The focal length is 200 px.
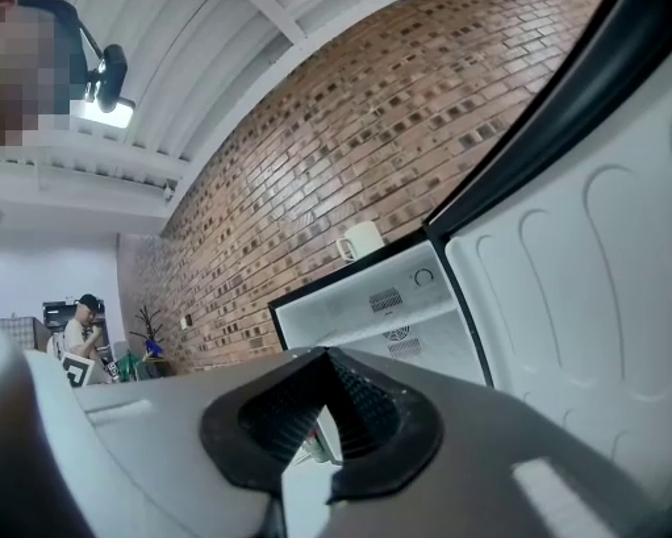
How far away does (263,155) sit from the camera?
0.940 meters

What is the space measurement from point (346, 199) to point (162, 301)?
231.8cm

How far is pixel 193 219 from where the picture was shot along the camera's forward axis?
1.320m

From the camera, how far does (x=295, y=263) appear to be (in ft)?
2.831

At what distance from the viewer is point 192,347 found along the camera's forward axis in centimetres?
142.2

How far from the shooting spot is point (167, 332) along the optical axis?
174.0cm

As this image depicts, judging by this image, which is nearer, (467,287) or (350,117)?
(467,287)

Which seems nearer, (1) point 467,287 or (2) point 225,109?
(1) point 467,287

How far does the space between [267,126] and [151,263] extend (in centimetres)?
232.4

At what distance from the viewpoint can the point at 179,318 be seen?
1522 millimetres

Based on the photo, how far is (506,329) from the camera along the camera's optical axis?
0.174 metres

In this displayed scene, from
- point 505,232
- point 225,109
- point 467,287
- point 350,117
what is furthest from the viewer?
point 225,109

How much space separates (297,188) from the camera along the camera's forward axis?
0.841m

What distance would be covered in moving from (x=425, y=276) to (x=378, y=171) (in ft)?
1.402

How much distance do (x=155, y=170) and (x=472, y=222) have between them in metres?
2.307

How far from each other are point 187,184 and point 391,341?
1.937 m

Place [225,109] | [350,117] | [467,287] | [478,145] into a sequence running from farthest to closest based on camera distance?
[225,109] → [350,117] → [478,145] → [467,287]

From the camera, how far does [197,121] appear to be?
121.1 cm

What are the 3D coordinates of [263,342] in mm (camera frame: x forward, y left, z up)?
(982, 376, -392)

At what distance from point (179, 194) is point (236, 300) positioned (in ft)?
4.318

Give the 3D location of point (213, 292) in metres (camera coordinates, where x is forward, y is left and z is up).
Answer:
(1.194, 0.812, -0.169)

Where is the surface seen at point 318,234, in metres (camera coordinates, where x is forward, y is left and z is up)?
(0.801, 0.070, 0.140)

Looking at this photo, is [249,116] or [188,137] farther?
[188,137]
